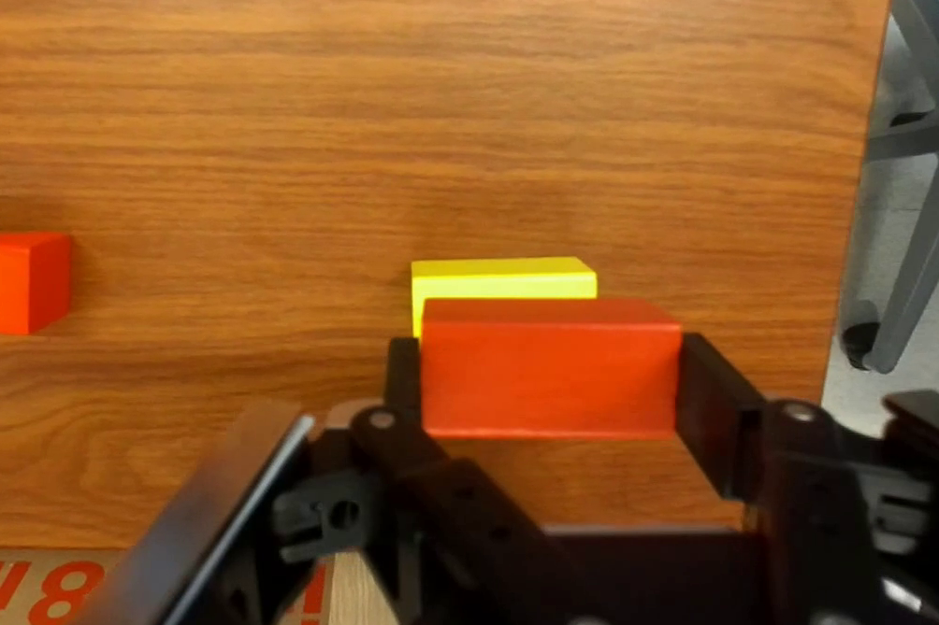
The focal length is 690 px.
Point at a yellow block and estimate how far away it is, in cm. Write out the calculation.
Pixel: (504, 281)
Edge pixels: (411, 299), (597, 292)
Apparent size = √((597 − 411)² + (299 − 292)²) = 186 px
Physical size ≈ 5.9 cm
Depth = focal length × physical size ÷ apparent size = 690 × 5.9 ÷ 186 = 21.9 cm
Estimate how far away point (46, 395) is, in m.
0.259
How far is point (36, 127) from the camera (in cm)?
23.7
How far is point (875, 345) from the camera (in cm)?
99.4
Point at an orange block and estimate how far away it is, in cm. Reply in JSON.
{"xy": [551, 384], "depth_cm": 15.9}
